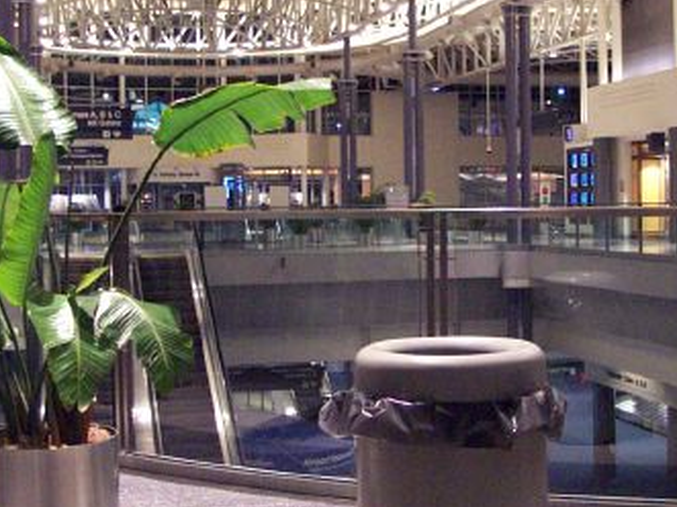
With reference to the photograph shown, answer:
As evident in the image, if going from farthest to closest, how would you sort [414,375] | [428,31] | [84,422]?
[428,31] > [84,422] > [414,375]

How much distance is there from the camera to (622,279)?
22.4ft

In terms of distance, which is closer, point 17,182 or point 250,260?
point 17,182

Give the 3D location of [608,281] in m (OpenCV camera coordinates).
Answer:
(1.54, 0.16, 6.83)

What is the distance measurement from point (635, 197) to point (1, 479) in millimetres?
38337

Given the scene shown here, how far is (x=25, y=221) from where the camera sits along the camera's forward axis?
15.5ft

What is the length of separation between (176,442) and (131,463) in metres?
0.29

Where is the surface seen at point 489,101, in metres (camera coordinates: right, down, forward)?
(9.28, -9.34, 73.49)

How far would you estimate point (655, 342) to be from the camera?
657cm

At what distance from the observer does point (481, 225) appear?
20.1ft

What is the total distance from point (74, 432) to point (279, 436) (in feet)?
5.31

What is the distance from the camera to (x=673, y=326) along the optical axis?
6.64 m

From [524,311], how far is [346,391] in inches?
103

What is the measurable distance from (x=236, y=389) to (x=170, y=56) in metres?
58.1

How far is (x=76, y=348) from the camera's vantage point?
467 cm

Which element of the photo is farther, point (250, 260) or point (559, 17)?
point (559, 17)

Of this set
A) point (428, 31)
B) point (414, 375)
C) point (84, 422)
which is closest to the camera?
point (414, 375)

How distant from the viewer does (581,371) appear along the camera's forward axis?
6.16 m

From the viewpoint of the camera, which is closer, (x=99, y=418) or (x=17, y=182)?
(x=17, y=182)

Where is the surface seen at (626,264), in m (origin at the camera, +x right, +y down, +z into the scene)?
(1.63, 0.06, 6.75)

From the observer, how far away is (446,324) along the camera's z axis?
20.4 ft

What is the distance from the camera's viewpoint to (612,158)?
1677 inches

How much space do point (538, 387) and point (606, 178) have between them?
40.1 meters
